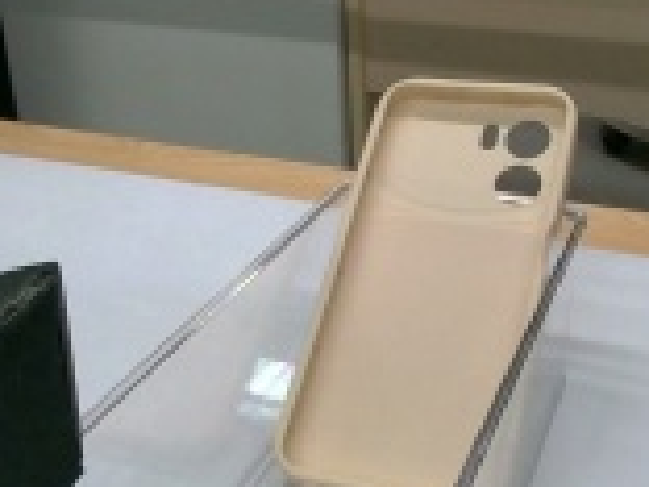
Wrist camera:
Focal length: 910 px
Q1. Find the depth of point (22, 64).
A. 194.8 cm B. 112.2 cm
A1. A

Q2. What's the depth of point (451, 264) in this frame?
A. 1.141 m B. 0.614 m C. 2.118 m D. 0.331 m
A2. D

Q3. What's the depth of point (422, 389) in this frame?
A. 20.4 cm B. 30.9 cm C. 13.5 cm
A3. B

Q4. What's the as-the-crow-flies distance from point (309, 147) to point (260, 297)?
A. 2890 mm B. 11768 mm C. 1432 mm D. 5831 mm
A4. C

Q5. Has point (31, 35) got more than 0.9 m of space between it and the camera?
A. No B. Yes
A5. B

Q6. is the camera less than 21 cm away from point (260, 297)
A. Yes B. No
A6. B

